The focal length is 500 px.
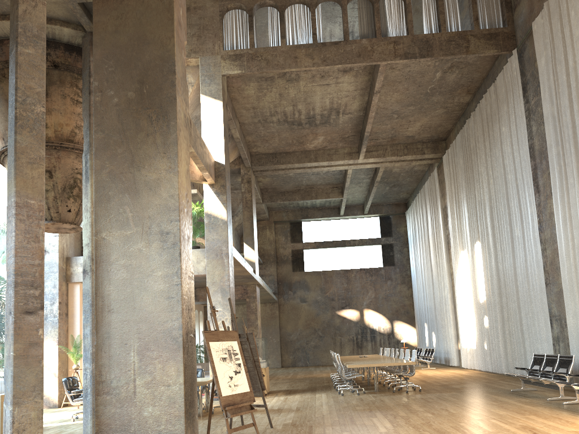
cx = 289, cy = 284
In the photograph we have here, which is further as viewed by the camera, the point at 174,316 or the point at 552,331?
the point at 552,331

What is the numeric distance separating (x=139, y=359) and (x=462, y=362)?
1619 centimetres

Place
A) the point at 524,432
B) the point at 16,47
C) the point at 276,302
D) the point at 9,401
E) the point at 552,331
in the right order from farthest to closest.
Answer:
the point at 276,302
the point at 552,331
the point at 524,432
the point at 16,47
the point at 9,401

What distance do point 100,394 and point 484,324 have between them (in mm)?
13783

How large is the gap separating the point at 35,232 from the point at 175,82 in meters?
2.55

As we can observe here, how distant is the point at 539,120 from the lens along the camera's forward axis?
1225cm

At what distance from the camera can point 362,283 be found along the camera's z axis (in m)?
29.6

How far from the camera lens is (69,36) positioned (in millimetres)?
7866

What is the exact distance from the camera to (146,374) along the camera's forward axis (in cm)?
594

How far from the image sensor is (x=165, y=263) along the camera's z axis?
6087mm

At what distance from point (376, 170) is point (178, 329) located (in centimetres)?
1902

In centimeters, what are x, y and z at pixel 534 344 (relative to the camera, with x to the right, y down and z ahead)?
(637, 157, 1294)

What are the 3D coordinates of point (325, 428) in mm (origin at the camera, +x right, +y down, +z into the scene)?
(564, 2234, 7678)

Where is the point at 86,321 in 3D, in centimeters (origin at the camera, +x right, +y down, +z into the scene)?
(-296, 55, 726)

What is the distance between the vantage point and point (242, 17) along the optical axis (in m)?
14.2

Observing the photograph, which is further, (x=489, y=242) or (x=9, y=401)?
(x=489, y=242)

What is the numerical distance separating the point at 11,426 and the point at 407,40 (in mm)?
13115

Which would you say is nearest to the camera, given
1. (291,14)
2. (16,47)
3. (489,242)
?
(16,47)

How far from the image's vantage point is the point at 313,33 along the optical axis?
44.8ft

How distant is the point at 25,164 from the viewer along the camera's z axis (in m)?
5.60

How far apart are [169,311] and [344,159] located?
636 inches

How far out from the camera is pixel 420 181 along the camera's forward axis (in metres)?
25.7

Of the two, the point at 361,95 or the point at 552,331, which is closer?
the point at 552,331
